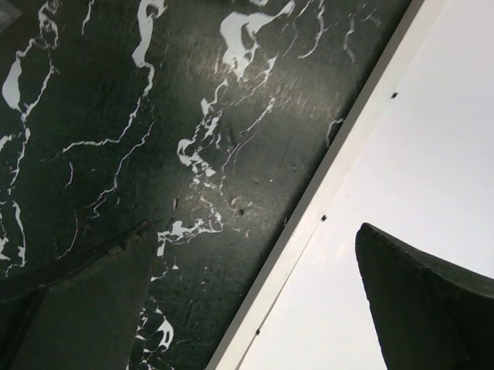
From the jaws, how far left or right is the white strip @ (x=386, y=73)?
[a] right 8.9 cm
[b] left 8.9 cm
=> a
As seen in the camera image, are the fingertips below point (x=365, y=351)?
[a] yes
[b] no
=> b
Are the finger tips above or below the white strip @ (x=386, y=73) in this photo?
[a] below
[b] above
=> a
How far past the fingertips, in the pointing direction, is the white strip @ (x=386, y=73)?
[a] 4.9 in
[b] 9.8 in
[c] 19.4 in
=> a
